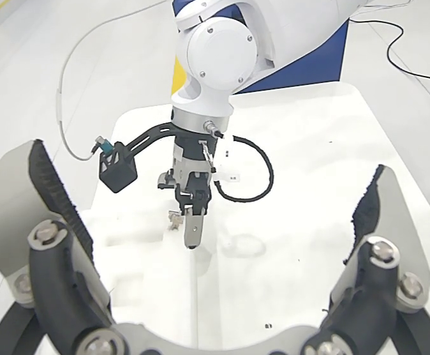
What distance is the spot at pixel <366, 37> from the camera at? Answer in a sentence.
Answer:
The depth is 197.2 cm.
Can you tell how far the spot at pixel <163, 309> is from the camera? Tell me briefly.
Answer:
42.5 cm, roughly.
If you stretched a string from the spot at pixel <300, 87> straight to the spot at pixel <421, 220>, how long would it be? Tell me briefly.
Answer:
Roughly 40.4 cm.
